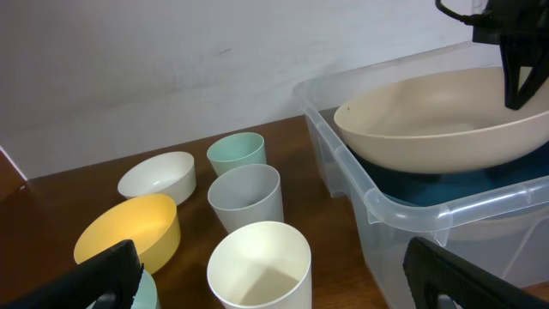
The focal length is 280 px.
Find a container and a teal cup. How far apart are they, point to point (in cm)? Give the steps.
Container: at (489, 226), depth ≈ 16.0 cm
Teal cup: at (237, 150), depth ≈ 39.9 cm
Gap in the image plane ≈ 18.5 cm
Depth gap = 39.9 - 16.0 = 23.9 cm
Total distance = √(gap in the image plane² + depth gap²) = √(18.5² + 23.9²) = 30.2 cm
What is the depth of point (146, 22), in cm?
51.5
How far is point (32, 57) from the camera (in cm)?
52.4
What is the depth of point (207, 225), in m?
0.374
